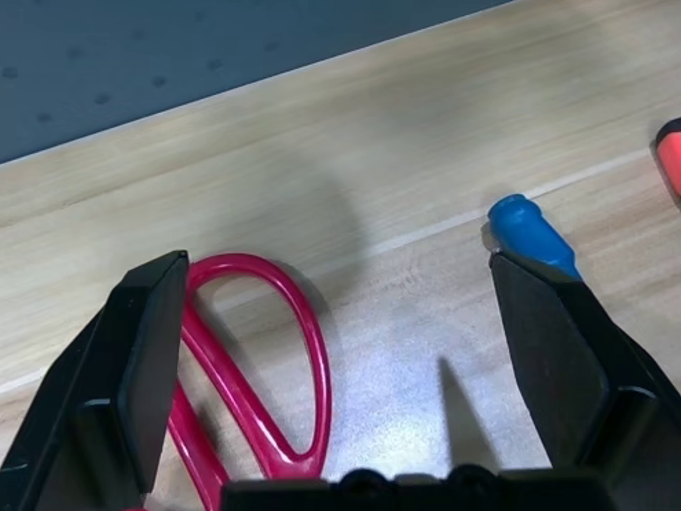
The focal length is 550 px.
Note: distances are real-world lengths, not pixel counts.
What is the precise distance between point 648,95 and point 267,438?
0.208 m

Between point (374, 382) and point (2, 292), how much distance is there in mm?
144

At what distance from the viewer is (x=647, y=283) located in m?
0.195

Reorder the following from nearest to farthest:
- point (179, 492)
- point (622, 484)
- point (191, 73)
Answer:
point (622, 484), point (179, 492), point (191, 73)

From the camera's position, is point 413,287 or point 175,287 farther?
point 413,287

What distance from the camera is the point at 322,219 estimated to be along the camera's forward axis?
20.8 centimetres

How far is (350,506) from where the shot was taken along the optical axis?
0.060 meters

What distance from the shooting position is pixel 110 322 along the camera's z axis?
9.4 centimetres

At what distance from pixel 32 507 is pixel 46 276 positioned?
158 mm

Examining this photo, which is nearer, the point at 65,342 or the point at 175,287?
the point at 175,287

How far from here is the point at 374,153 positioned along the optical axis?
0.220 m

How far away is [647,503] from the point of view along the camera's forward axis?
82mm

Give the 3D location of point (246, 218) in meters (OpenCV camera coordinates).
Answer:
(-0.037, -0.014, 0.208)

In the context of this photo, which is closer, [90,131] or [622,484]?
[622,484]

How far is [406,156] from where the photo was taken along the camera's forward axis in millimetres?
219

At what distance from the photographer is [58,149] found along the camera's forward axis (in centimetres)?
22.1

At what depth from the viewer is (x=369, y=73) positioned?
0.236 m

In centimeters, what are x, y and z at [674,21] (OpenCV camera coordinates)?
(15.2, -10.7, 24.7)

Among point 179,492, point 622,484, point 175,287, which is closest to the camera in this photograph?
point 622,484

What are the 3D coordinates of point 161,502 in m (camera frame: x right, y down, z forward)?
(-0.057, 0.078, 0.167)

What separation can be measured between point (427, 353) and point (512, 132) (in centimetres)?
10.1

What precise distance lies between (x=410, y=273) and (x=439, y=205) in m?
0.031

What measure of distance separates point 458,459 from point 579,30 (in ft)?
0.641
